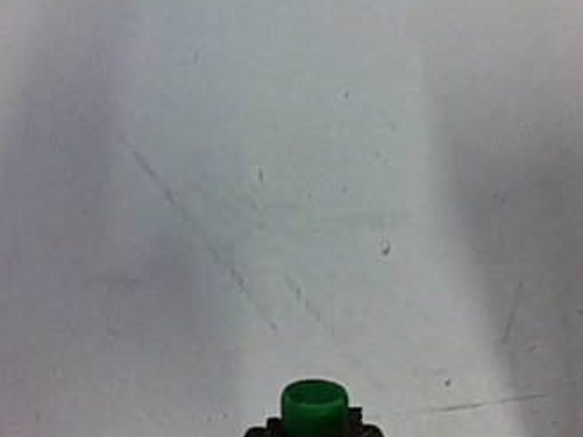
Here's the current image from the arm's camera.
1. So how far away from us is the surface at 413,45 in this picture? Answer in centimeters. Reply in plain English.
Roughly 29.2 cm.
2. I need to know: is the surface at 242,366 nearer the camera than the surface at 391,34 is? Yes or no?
yes
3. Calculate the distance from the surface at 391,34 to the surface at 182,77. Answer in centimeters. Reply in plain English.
Somewhere around 10.7 cm.
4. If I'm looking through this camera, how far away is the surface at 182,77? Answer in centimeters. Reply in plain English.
Maybe 27.2 cm.
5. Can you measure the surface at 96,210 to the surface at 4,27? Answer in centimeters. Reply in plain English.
They're about 10.9 cm apart.
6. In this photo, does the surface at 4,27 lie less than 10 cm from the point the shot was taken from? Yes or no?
no
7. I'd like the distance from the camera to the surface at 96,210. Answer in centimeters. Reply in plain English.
Roughly 25.2 cm from the viewpoint.
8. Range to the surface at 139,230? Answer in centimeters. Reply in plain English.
Close to 25.2 cm.
